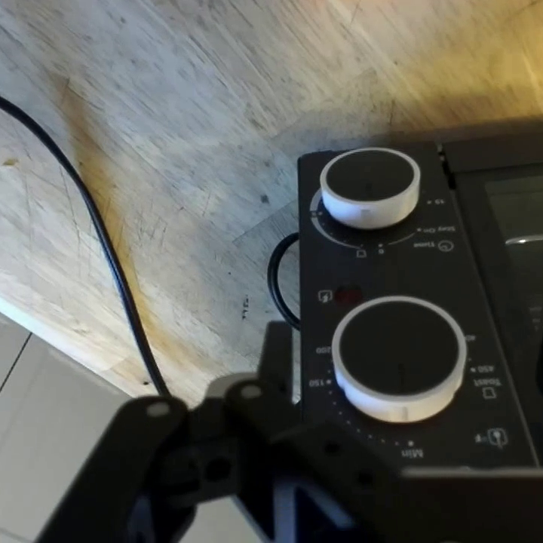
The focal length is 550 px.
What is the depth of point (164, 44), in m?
0.268
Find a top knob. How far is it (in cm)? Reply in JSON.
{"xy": [371, 176], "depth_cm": 22.7}
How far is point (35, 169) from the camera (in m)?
0.312
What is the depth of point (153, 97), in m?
0.286
